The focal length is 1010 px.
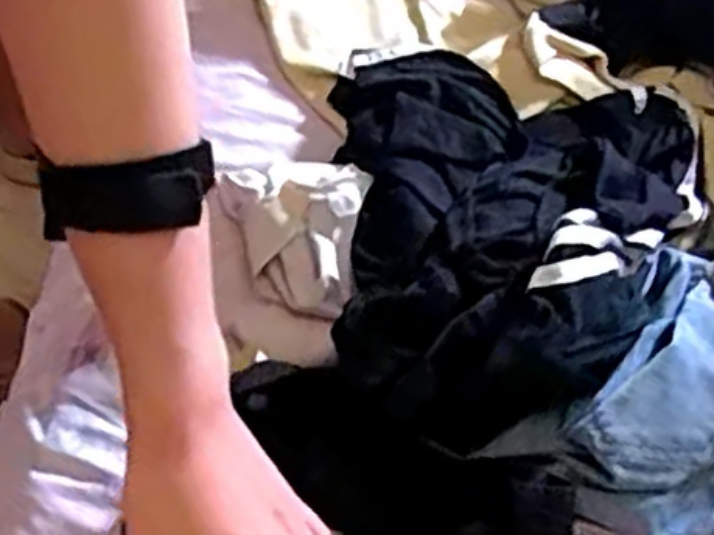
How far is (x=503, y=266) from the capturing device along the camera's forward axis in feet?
1.83

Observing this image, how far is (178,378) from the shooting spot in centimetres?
39.0

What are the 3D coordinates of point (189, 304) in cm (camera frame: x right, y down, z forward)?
(-6.4, 1.4, 38.7)

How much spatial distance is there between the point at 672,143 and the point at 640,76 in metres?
0.05

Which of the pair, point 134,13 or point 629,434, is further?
point 629,434

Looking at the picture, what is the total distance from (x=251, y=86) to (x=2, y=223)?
1.976ft

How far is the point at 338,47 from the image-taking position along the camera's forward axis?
73.2 centimetres

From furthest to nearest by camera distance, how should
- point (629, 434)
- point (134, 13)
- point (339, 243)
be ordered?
point (339, 243) > point (629, 434) > point (134, 13)

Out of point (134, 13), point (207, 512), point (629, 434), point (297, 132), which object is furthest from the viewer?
point (297, 132)

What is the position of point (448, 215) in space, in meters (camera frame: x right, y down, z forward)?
(0.055, -0.031, 0.599)

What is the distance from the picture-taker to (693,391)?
0.53 meters

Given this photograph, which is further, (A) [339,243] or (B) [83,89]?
(A) [339,243]

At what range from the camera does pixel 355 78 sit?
710mm

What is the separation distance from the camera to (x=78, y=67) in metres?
0.36

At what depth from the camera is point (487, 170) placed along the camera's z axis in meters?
0.63

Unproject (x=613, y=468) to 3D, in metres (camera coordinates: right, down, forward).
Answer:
(0.132, 0.104, 0.517)

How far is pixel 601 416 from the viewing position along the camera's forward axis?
527mm

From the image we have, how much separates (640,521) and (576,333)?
102 millimetres

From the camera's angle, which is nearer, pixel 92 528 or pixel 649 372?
pixel 649 372

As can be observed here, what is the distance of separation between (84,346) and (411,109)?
279mm

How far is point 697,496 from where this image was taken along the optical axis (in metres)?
0.52

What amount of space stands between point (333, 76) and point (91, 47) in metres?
0.38

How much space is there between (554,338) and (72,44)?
0.948 ft
